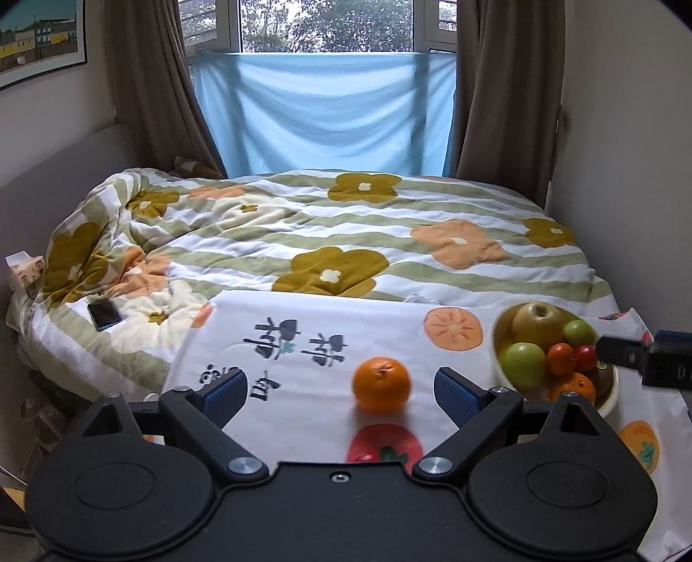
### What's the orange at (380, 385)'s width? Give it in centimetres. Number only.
5.9

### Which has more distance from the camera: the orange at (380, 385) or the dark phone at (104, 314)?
dark phone

